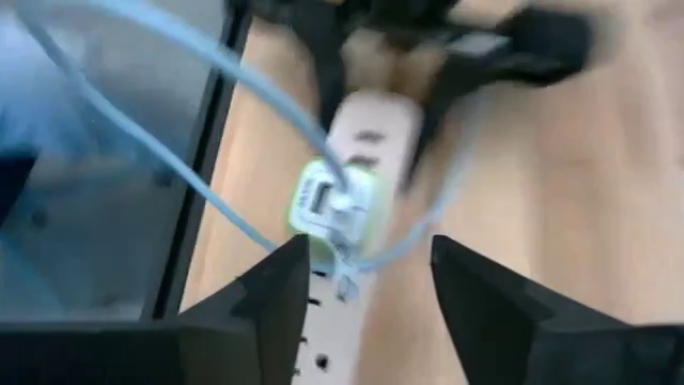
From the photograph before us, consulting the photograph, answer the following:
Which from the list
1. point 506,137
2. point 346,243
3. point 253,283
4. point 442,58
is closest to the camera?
point 253,283

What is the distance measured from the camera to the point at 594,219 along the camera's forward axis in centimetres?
19.9

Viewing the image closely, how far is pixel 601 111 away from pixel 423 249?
14.7cm

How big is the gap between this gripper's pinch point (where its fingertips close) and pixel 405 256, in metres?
0.10

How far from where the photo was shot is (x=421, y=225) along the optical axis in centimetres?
20.4

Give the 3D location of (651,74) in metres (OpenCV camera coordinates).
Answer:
(0.204, -0.077, 0.223)

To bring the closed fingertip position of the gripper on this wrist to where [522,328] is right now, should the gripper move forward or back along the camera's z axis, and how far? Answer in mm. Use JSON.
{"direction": "back", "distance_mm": 47}

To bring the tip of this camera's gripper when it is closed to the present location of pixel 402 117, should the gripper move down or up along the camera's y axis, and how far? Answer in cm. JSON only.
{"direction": "up", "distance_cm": 5.9}

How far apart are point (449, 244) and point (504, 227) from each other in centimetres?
12.5

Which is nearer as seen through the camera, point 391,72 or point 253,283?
point 253,283

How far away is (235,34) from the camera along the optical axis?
9.90 inches

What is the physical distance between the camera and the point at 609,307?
7.26 inches

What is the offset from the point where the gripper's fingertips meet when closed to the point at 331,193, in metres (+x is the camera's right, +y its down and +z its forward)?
(-0.014, -0.018, 0.026)

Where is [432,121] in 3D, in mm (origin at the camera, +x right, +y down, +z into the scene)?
(52, -39, 193)

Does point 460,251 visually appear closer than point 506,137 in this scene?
Yes

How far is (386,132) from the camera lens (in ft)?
0.61

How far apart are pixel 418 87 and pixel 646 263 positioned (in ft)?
0.54

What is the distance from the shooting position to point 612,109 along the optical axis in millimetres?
218

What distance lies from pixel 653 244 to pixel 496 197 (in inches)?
3.47

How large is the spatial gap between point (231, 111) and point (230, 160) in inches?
1.42

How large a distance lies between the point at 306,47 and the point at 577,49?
5.24 inches

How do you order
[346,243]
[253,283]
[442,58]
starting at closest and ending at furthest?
[253,283] → [346,243] → [442,58]

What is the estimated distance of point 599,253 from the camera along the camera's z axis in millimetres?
193

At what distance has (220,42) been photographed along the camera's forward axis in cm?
25.1

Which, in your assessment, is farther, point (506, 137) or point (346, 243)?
point (506, 137)

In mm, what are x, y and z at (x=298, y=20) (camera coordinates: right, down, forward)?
(-21, -87, 175)

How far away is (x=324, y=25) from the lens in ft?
0.57
